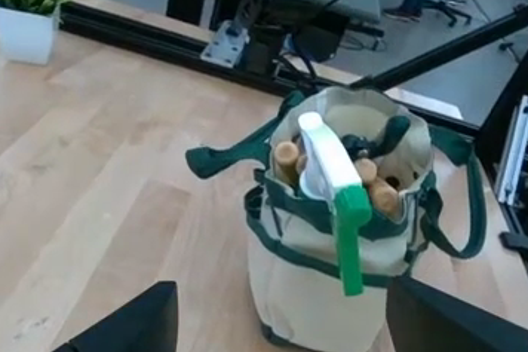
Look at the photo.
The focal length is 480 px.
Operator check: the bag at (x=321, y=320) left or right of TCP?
right
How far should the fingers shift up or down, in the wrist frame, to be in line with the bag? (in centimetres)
12.5 centimeters down
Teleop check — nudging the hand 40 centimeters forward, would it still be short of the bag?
no
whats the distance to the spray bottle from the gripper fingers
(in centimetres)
about 13.4 centimeters
